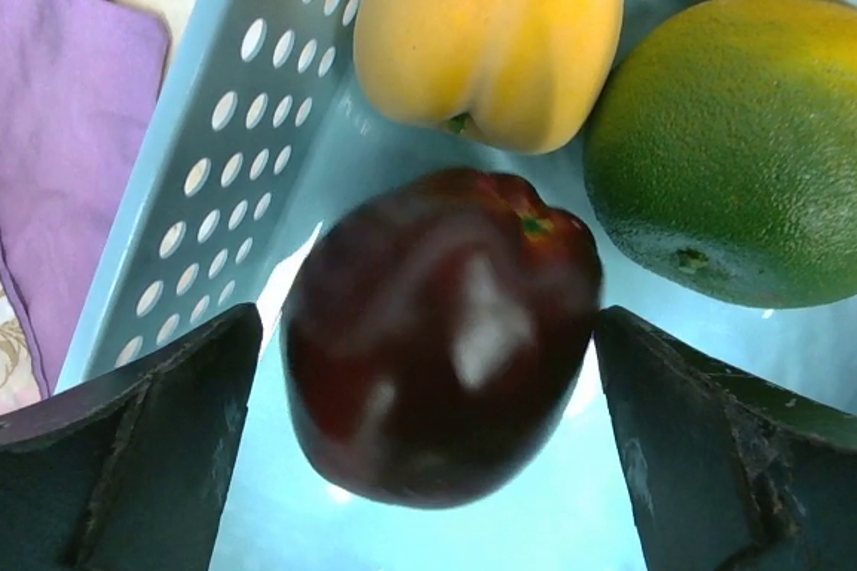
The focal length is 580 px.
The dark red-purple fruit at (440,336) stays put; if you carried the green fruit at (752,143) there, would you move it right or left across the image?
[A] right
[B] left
[B]
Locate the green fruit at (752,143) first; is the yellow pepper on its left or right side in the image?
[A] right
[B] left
[B]
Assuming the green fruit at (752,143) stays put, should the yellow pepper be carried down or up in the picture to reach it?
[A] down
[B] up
[A]
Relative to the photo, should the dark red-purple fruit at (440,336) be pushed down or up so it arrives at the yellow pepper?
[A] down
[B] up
[B]
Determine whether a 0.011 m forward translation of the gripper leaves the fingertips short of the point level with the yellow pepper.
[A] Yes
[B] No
[A]
